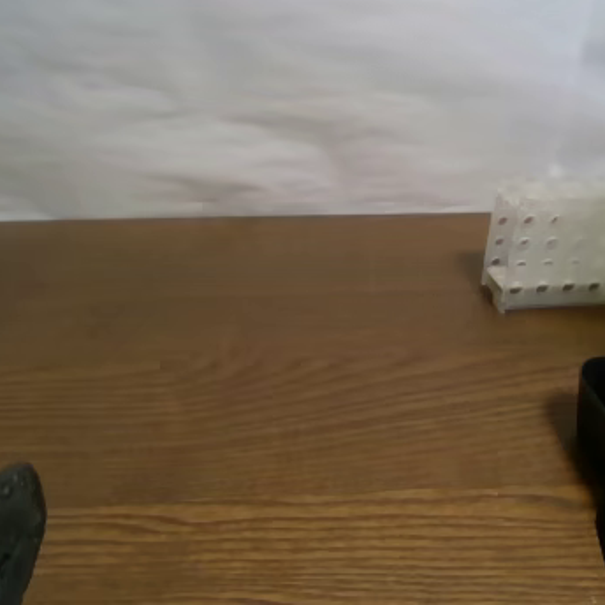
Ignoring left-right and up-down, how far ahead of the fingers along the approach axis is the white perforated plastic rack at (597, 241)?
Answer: 36.1 centimetres
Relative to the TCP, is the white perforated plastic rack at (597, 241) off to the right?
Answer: yes
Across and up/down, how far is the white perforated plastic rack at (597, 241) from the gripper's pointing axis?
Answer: right 19.8 centimetres and down 9.2 centimetres
